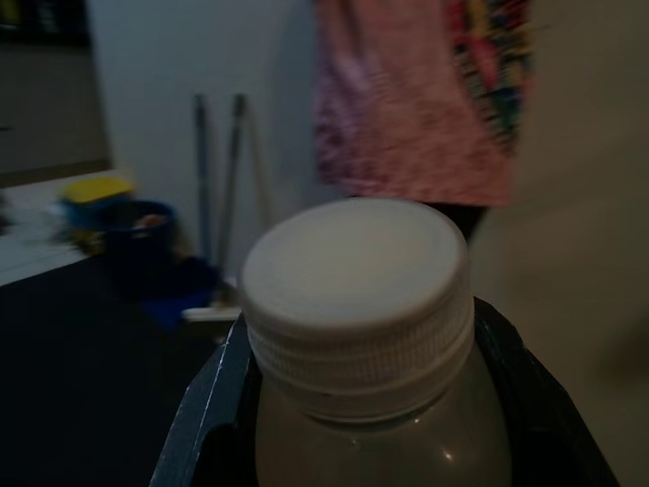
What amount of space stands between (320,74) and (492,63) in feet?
0.79

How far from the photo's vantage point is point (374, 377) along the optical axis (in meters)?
0.06

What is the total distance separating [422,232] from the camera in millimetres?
73

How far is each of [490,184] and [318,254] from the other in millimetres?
541

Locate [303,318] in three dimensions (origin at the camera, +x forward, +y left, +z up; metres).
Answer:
(0.058, 0.003, -0.011)

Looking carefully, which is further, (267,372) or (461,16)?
(461,16)

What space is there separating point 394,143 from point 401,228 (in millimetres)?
483

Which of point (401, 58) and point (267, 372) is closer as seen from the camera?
point (267, 372)

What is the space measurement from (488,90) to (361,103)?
0.531ft

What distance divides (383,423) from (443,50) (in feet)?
1.75

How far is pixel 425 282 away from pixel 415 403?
0.02m

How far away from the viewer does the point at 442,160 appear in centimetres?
53.2

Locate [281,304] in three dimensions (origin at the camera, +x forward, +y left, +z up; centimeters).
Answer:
(6.1, 0.6, -1.0)

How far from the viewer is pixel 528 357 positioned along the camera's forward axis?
0.243 feet

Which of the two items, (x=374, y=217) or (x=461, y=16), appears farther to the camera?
(x=461, y=16)

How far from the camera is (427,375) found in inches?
2.40

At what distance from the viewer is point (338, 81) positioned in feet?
1.91

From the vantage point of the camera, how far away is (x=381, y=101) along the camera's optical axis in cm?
53.5

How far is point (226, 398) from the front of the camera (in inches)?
2.55

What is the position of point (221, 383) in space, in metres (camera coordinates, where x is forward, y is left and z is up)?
(0.067, 0.017, -0.023)

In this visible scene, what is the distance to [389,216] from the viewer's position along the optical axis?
78mm
